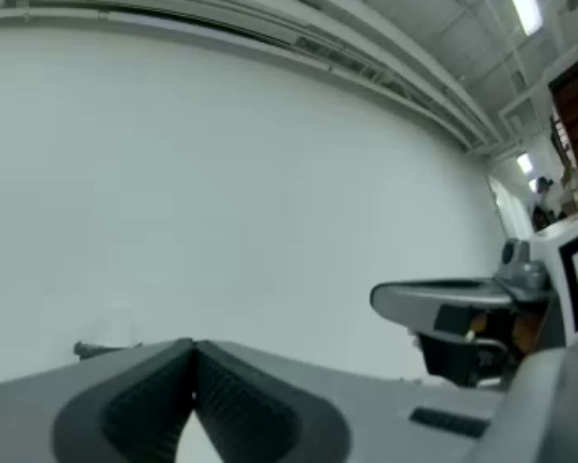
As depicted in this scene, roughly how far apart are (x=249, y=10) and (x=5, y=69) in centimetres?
119.7

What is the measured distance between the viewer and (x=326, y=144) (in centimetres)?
124.5

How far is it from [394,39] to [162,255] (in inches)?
68.22

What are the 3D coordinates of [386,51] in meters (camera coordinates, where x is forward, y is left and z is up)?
(1.370, -0.677, 1.071)

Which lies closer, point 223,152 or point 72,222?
point 72,222

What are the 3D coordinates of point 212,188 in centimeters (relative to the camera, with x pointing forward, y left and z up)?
(82.9, 26.3, 15.4)

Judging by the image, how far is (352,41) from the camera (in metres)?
1.26

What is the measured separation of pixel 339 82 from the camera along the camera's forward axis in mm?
1531

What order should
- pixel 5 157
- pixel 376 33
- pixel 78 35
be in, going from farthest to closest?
pixel 376 33, pixel 78 35, pixel 5 157

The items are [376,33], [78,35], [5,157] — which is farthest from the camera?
[376,33]

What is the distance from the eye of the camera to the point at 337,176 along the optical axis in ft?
3.99

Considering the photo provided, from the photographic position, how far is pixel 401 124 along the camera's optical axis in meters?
1.81

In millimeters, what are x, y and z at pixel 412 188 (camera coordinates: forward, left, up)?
(1606, -799, 263)

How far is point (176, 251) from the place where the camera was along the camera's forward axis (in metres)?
0.70

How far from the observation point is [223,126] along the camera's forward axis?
3.054 feet

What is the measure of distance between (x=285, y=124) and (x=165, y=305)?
0.94 m

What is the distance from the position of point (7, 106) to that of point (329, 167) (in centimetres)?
140.5

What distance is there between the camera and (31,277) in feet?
1.40

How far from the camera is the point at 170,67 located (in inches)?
33.87

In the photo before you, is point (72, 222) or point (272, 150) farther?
point (272, 150)

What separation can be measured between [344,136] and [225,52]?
768 mm

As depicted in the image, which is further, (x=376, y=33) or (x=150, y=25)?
(x=376, y=33)

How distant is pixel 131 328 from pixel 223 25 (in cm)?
143.3
